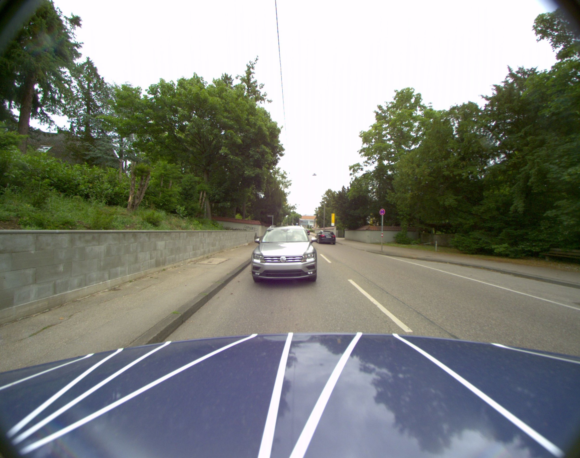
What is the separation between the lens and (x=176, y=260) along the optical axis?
6982 millimetres

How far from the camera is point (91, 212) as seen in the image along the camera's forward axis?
6.54 metres

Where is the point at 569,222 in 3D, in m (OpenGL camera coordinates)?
(10.86, 0.33, -7.96)

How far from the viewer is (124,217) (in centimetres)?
818

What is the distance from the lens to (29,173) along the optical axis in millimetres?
5823

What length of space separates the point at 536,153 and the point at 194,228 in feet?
56.6

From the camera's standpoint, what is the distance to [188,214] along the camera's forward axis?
1252cm

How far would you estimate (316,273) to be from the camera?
209 inches

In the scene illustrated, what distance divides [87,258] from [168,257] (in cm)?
260

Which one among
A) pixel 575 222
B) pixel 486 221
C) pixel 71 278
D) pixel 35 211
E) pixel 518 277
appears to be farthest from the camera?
pixel 486 221

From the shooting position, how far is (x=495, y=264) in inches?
393

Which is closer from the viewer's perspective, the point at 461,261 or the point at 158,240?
the point at 158,240

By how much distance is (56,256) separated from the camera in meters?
3.38

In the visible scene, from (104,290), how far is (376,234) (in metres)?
23.0

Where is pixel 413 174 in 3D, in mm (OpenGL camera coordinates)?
(7740, 3543, -12843)

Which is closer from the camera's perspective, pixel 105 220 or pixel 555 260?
pixel 105 220

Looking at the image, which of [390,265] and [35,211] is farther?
[390,265]

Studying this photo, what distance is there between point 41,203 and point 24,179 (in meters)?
1.49

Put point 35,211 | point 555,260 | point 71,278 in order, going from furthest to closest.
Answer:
point 555,260 → point 35,211 → point 71,278

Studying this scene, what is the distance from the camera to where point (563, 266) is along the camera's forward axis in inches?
376

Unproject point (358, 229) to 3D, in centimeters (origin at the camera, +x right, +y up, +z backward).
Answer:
(850, 20, -2570)

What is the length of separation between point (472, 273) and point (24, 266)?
1250 cm

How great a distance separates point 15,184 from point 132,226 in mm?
2805
